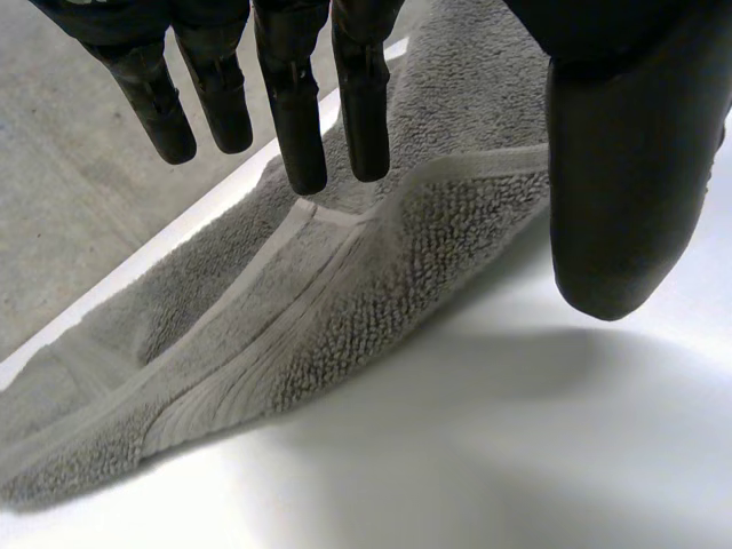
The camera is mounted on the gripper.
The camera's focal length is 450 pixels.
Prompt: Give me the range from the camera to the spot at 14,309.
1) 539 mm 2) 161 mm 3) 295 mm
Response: 1) 539 mm

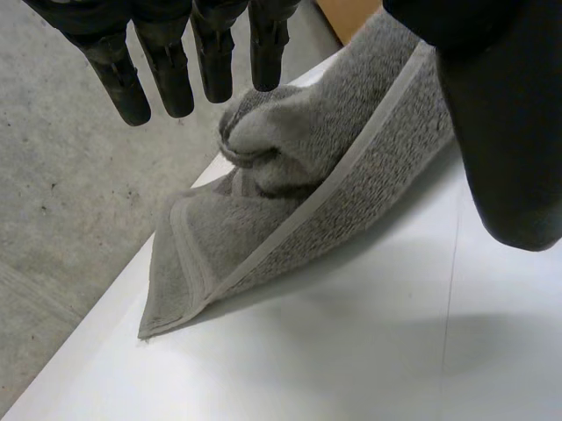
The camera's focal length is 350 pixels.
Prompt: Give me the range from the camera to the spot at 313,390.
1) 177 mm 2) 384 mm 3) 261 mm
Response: 1) 177 mm

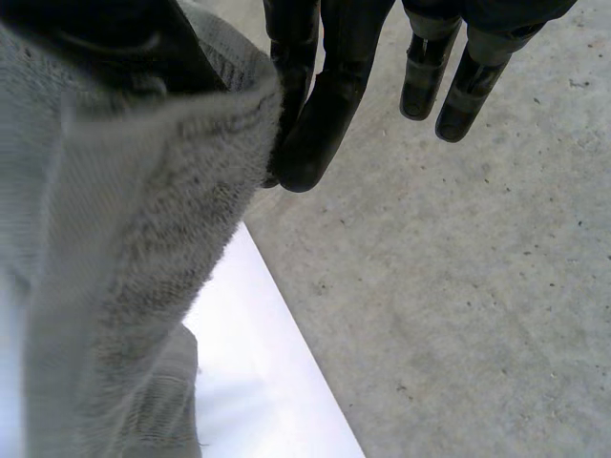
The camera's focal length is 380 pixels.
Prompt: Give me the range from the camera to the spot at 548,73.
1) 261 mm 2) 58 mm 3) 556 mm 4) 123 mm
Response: 3) 556 mm

